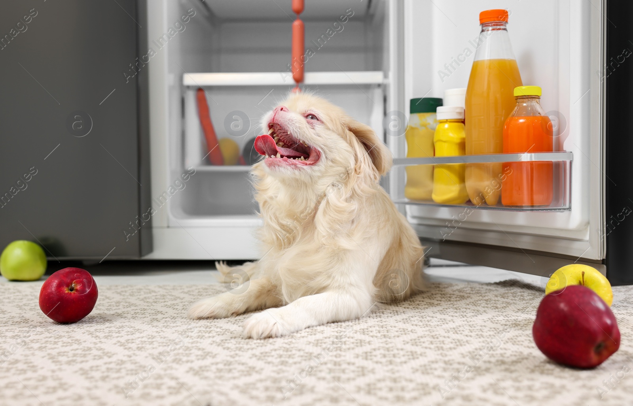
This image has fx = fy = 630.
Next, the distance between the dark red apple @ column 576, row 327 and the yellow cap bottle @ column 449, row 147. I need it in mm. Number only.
435
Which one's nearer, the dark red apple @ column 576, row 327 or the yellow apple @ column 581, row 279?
dark red apple
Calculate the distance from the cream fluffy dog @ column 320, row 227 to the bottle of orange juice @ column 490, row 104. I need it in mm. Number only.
320
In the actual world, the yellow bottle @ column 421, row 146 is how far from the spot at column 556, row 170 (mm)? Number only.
240
